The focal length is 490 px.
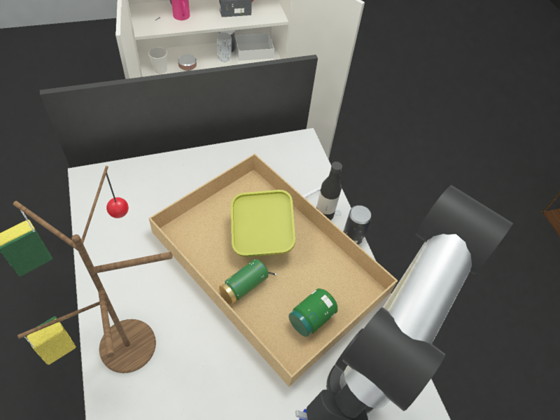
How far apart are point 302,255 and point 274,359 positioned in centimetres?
35.5

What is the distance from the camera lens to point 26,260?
101.2 centimetres

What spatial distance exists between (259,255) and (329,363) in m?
0.36

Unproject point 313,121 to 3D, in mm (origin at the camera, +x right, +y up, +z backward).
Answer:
(171, 445, -2464)

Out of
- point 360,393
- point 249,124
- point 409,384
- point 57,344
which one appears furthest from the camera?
point 249,124

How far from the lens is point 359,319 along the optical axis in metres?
1.31

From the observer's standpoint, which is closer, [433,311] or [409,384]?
[409,384]

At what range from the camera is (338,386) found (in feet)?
3.94

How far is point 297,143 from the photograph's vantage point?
1.72 metres

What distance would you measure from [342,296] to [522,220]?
161.9cm

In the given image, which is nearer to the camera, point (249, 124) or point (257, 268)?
point (257, 268)

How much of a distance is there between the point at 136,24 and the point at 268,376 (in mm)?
1580

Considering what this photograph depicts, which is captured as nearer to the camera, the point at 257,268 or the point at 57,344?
the point at 57,344

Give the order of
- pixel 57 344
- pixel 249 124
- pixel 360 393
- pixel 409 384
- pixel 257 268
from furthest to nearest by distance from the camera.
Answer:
pixel 249 124 > pixel 257 268 > pixel 57 344 > pixel 360 393 > pixel 409 384

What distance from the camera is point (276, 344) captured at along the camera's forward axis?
4.218 feet

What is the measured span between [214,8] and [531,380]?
2110mm

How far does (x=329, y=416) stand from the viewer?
759mm

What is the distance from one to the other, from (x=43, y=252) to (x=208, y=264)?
1.594 feet

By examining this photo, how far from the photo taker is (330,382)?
1.21m

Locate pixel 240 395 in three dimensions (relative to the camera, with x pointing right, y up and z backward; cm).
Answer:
(-9.7, -45.5, -120.6)

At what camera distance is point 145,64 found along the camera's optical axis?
7.558 ft

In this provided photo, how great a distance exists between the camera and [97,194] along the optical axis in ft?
2.89

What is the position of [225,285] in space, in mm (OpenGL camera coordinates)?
(-147, -201, -1310)
